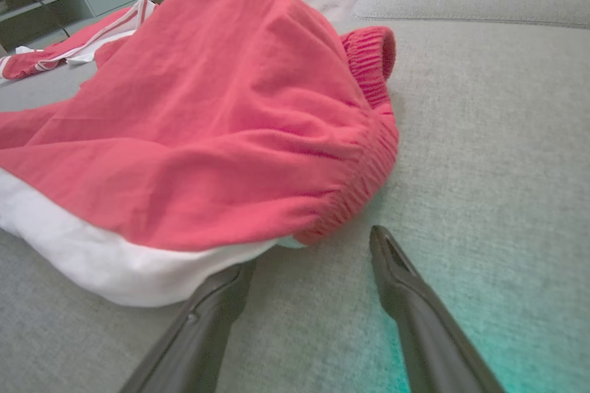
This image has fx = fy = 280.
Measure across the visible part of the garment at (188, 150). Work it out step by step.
Actual size ≈ 19.8 cm
Edge pixels: (30, 243), (390, 32)
Size in the image = √((390 − 30)² + (243 − 32)²) = 417 px
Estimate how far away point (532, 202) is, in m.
0.109
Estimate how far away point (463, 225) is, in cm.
10.8
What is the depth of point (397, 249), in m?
0.091
